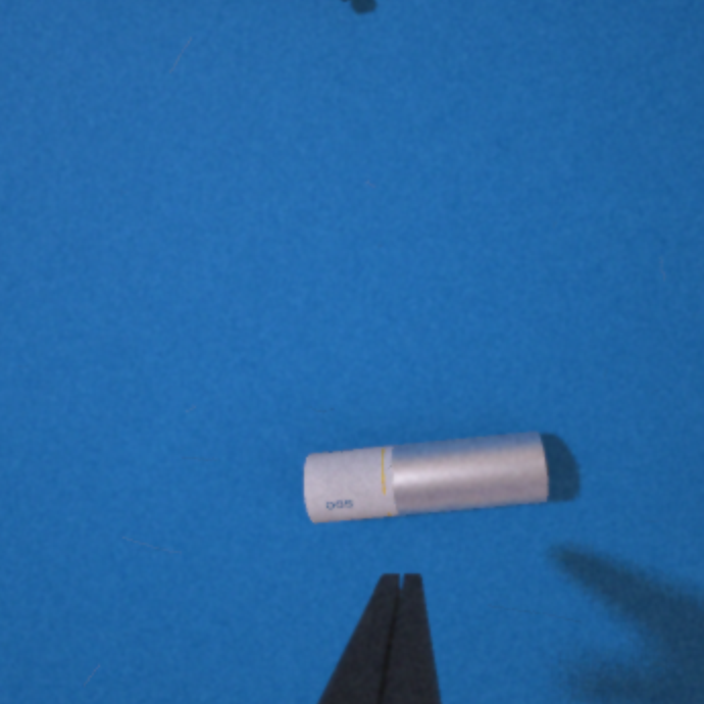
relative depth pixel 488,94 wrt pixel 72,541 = -0.04 meters
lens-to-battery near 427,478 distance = 0.16 meters
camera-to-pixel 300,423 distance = 0.19 meters
